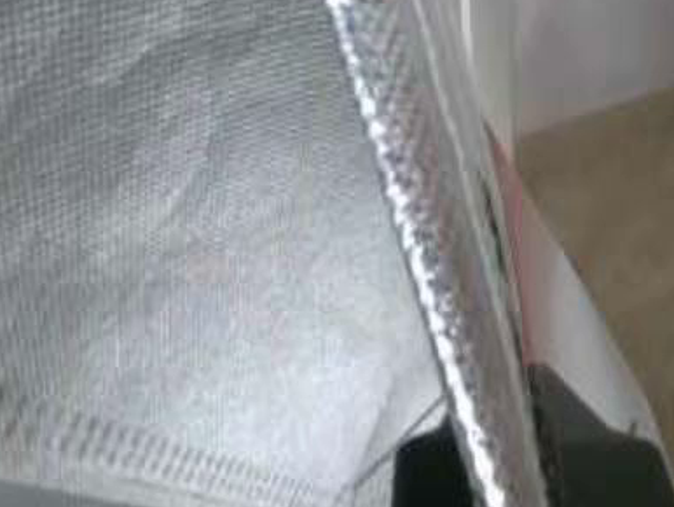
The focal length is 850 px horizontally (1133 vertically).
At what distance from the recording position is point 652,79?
1.442 m

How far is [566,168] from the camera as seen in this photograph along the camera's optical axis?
1340mm

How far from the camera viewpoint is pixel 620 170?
1304 mm

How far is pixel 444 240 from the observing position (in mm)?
98

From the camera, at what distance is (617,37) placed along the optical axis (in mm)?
1410

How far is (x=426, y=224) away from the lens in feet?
0.320

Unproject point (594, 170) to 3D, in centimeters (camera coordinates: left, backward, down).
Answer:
(-40.9, -132.1, -9.8)

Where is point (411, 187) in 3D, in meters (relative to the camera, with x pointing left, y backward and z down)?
(-0.009, -0.099, -0.005)

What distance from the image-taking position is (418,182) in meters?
0.099

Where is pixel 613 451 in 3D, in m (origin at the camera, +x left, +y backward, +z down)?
(-0.039, -0.114, 0.021)

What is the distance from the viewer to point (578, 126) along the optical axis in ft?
4.656

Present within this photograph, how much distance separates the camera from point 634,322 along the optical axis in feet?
3.465
